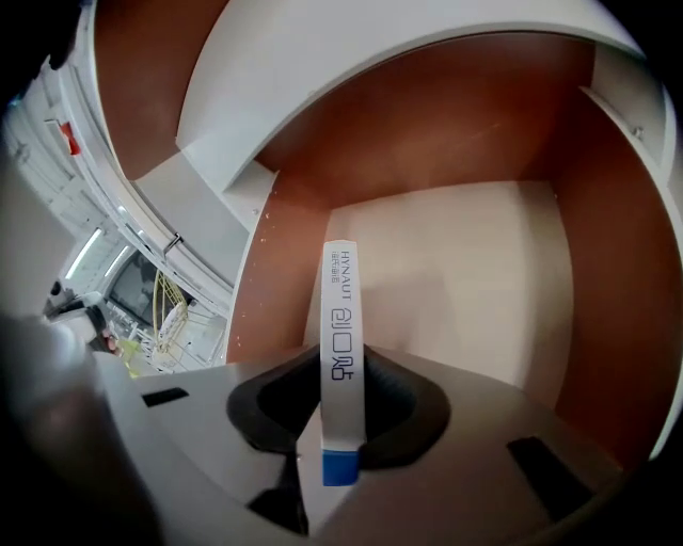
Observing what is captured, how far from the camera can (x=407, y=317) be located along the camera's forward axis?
0.137m

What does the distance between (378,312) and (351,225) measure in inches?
4.55

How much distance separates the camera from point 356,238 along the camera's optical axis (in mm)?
196

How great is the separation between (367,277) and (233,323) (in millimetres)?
145

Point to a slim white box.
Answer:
(343,319)

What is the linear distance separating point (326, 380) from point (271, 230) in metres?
0.152

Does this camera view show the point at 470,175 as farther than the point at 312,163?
No

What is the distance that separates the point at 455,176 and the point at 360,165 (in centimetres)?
9.7

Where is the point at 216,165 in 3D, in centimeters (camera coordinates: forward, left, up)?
(9.7, 10.1, 8.4)

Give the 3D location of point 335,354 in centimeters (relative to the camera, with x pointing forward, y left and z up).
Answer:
(8.3, 0.4, -4.6)

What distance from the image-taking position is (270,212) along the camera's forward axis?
0.539 feet

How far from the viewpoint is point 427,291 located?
0.132m

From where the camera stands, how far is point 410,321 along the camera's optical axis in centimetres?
13.4

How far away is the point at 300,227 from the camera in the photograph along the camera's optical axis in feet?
0.653

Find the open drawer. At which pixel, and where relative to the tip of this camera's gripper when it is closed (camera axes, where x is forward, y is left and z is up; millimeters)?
(470, 278), offset (6, -111, 46)

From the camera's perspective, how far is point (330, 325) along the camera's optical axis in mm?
89

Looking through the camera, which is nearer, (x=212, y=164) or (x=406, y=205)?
(x=212, y=164)

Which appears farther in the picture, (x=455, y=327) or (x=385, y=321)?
(x=385, y=321)

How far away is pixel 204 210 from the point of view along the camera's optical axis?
362 mm
